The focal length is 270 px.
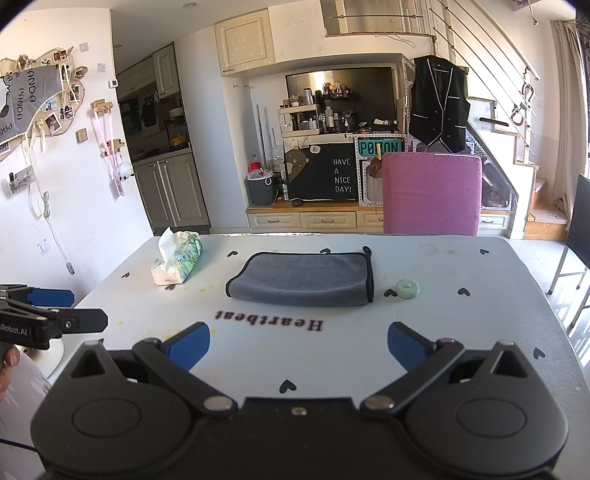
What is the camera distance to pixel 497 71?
4.336 ft

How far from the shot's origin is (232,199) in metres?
2.473

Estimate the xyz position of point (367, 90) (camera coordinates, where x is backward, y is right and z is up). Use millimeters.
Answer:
(-2071, 588, 1463)

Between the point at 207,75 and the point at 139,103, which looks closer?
the point at 207,75

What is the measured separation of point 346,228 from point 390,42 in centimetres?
157.9

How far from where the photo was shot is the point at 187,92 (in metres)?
1.973

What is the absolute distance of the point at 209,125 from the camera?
6.936 feet

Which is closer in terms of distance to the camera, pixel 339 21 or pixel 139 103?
pixel 339 21

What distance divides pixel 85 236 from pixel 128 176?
1.335 ft

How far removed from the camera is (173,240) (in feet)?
2.370

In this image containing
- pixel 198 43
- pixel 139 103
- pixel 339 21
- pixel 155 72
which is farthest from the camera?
pixel 139 103

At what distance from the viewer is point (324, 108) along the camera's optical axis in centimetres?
206.3

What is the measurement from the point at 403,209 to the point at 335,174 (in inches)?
26.18

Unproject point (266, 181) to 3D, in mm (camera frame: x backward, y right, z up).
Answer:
(-2391, -314, 663)

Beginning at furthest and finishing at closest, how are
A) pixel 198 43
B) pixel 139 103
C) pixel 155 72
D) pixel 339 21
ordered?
pixel 139 103 → pixel 155 72 → pixel 198 43 → pixel 339 21

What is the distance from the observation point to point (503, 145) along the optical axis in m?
1.614

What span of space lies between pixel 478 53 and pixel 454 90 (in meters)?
0.433

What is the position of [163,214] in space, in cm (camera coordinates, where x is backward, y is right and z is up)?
(-279.4, -154.5, 45.9)

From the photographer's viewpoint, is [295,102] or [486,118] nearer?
[486,118]

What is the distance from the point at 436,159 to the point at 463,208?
1.396 feet

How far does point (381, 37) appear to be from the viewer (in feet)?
4.690

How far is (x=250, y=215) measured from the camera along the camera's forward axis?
252.4 cm

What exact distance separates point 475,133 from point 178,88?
254.2 centimetres
